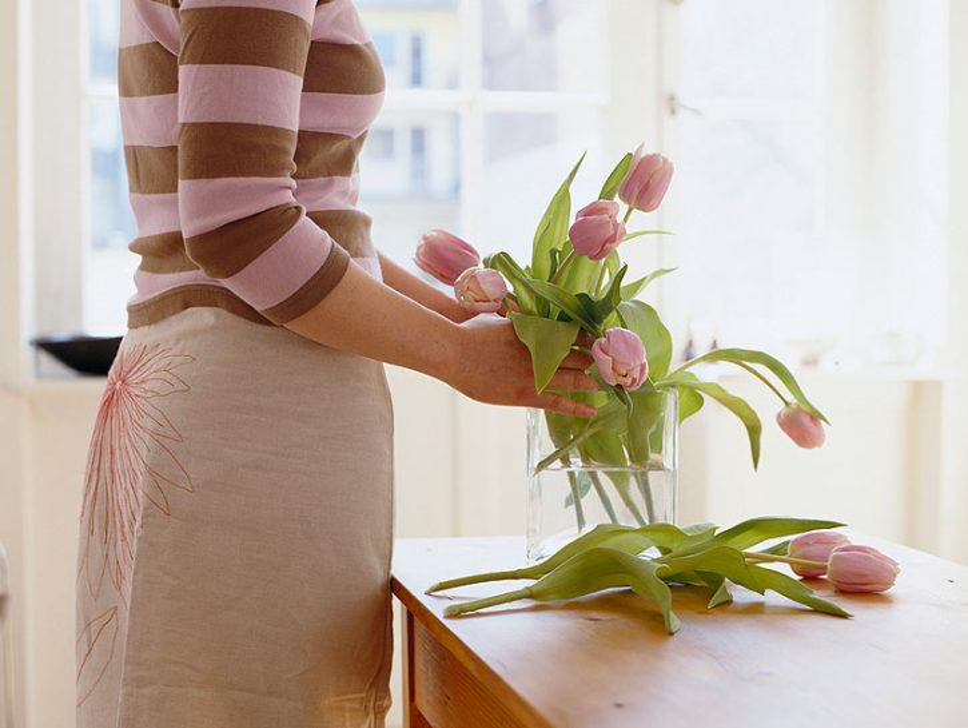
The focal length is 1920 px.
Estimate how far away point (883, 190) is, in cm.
367.5
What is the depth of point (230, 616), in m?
1.660
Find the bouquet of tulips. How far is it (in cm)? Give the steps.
Pixel: (696, 567)
Endpoints: (427, 591), (892, 559)
Size in the image = sqrt((892 - 427)**2 + (591 - 559)**2) = 466 px
Physical size ~ 41.2 cm
Depth = focal length * physical size / size in the image = 1920 * 41.2 / 466 = 169.8 cm
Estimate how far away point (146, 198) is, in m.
1.733
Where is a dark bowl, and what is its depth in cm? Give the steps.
Pixel: (80, 350)
Endpoints: (31, 342), (114, 357)
Size in the image = sqrt((114 - 31)**2 + (357 - 342)**2) = 84 px
Physical size ~ 13.7 cm
Depth = focal length * physical size / size in the image = 1920 * 13.7 / 84 = 313.1 cm
